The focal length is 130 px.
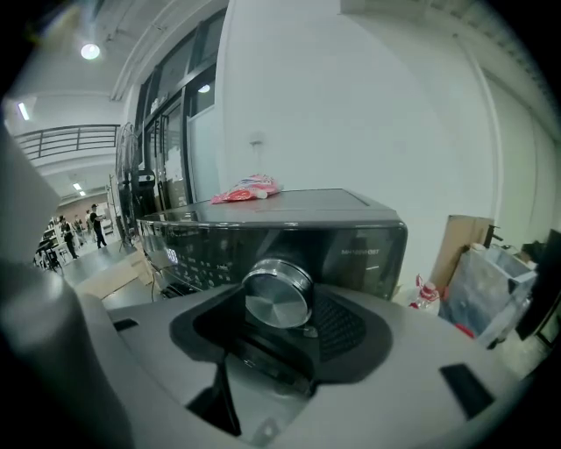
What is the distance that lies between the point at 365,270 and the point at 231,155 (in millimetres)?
1092

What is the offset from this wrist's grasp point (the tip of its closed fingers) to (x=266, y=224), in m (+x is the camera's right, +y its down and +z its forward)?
(-0.005, -0.052, 0.008)

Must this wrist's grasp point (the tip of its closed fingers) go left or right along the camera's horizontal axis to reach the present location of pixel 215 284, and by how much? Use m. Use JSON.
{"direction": "left", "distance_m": 0.073}

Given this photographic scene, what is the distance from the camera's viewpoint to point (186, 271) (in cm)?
15.9

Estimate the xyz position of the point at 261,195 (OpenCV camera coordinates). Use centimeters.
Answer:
(-4.9, -7.0, 33.1)

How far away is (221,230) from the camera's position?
11.3 centimetres

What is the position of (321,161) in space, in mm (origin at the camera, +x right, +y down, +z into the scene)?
(241, -365, 735)

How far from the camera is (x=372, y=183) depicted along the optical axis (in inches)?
26.29

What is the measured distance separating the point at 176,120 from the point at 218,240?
2.595 meters

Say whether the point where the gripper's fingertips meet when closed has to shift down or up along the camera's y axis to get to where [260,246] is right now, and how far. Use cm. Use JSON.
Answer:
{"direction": "up", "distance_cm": 3.1}

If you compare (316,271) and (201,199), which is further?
(201,199)

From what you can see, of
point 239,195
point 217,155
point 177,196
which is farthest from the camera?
point 177,196

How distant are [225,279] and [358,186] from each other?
32.18 inches

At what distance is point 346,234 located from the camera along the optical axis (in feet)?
0.330

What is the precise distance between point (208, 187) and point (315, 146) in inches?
54.37

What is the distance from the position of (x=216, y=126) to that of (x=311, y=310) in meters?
1.274

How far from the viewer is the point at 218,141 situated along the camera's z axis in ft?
2.953

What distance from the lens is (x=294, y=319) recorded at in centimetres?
9.1

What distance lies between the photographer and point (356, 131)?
0.610 meters

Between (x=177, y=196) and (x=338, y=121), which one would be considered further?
(x=177, y=196)

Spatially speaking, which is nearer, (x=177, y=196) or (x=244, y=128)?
(x=244, y=128)

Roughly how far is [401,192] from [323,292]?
90.6cm

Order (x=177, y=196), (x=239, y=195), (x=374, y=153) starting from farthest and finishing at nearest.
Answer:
(x=177, y=196), (x=374, y=153), (x=239, y=195)

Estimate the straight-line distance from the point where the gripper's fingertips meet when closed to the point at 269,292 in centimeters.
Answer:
1.5

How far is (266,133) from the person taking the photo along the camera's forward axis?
31.05 inches

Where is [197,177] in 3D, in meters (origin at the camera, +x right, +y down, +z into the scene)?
(-1.114, -0.603, 1.550)

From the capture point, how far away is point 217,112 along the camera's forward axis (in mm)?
829
